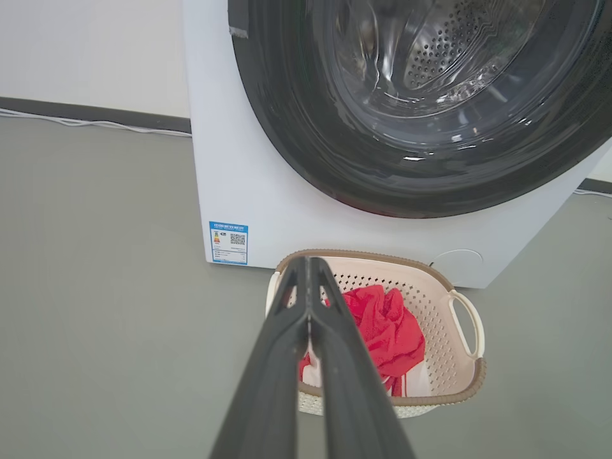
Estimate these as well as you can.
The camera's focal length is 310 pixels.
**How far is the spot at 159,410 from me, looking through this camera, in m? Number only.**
0.452

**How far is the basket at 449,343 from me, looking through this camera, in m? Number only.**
0.480

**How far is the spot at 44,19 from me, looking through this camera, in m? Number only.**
0.904

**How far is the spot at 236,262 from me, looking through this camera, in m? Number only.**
0.638

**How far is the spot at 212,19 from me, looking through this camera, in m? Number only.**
0.361

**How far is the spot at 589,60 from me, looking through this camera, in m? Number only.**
0.367

